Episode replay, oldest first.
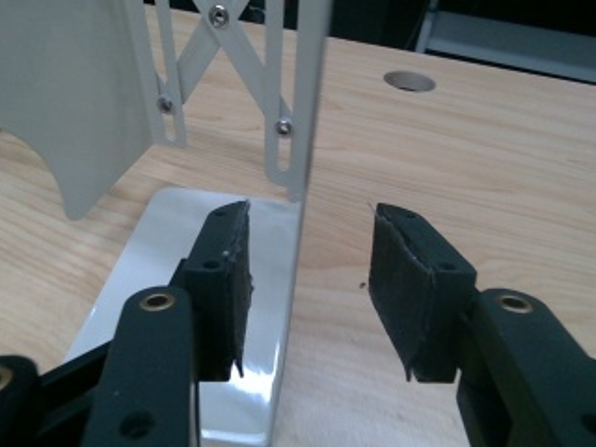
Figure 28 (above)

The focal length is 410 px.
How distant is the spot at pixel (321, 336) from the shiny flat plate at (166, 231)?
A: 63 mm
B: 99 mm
B

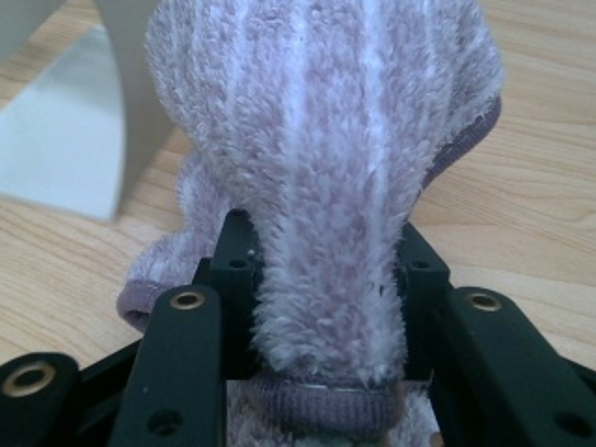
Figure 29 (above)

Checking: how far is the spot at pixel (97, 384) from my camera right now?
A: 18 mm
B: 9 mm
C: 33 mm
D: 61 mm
D

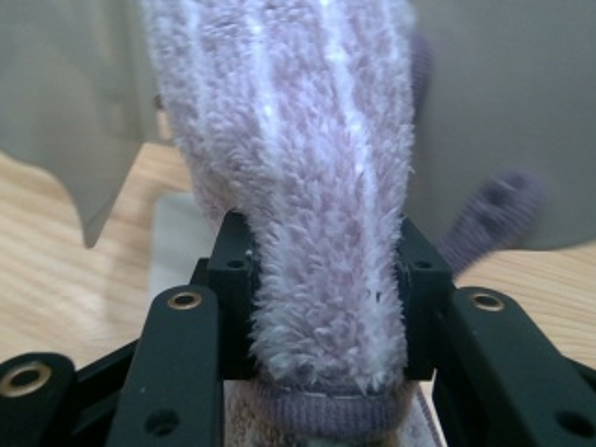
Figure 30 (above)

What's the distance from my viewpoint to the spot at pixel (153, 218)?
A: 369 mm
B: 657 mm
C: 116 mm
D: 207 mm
D

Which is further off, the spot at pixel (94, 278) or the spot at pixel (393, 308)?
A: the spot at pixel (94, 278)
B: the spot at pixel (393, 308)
A

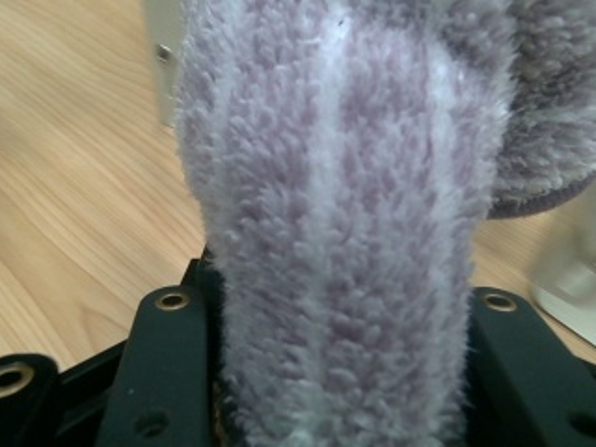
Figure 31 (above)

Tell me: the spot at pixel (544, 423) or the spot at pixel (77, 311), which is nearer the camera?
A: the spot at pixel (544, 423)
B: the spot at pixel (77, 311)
A

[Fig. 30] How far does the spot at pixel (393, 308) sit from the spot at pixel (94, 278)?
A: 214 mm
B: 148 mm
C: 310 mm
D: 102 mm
B

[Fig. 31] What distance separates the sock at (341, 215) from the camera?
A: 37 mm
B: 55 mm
B

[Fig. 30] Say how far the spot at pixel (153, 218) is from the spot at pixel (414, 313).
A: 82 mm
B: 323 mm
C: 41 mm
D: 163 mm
D

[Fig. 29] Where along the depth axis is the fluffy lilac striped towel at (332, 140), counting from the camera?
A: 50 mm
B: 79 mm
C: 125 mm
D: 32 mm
B

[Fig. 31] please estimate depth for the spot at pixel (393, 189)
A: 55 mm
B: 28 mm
A

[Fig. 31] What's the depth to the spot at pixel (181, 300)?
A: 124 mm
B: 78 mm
B

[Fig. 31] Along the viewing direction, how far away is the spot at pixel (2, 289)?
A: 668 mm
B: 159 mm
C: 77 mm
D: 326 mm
B

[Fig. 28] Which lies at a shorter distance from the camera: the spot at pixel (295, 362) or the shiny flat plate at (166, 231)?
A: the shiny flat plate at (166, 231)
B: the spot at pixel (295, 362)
B

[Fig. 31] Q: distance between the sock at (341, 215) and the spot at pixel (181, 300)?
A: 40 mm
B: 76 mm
A

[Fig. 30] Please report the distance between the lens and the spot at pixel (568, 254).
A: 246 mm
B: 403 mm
A

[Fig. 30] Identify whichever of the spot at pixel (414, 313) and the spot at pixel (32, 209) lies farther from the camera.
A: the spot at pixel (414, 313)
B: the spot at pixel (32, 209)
B

